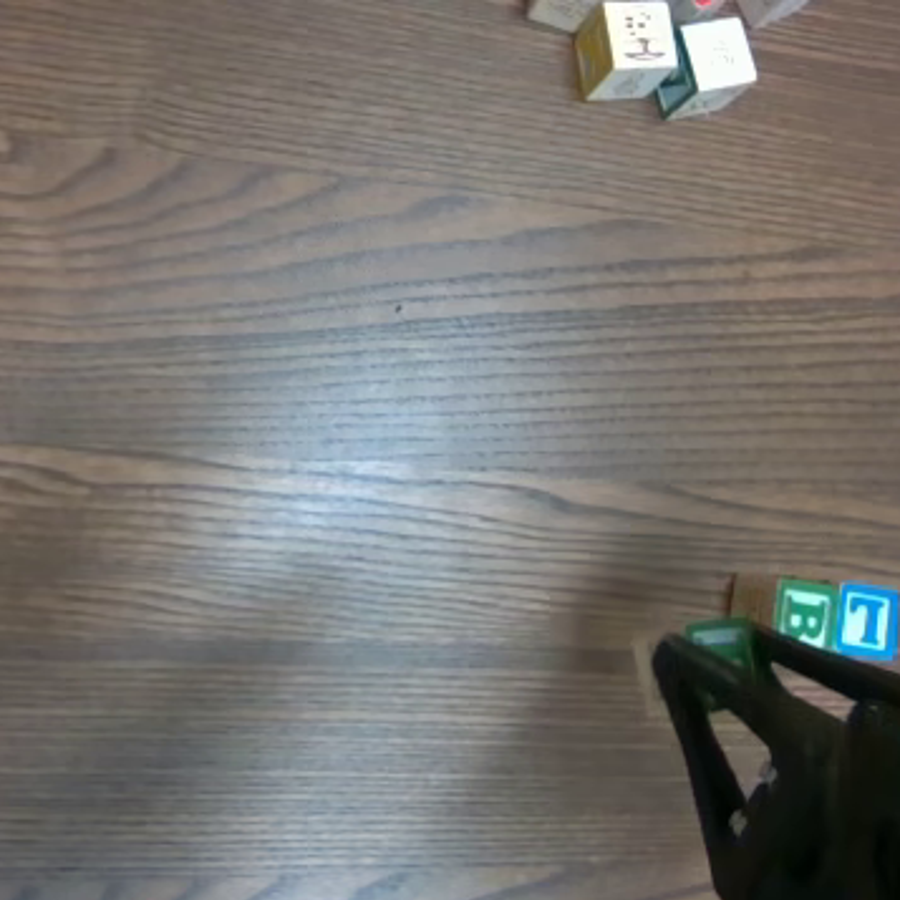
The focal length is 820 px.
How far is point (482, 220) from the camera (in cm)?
35.5
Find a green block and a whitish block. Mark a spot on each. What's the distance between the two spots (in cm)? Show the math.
Green block: at (805, 601), depth: about 34.0 cm
Whitish block: at (626, 36), depth: about 34.3 cm
Offset in the image plane: about 24.8 cm
Depth offset = 34.3 - 34.0 = 0.3 cm
Total distance = sqrt(offset in the image plane^2 + depth offset^2) = sqrt(24.8^2 + 0.3^2) = 24.8 cm
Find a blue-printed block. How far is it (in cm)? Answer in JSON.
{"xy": [873, 606], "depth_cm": 34.6}
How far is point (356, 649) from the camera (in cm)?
33.1
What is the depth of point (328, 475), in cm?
33.3
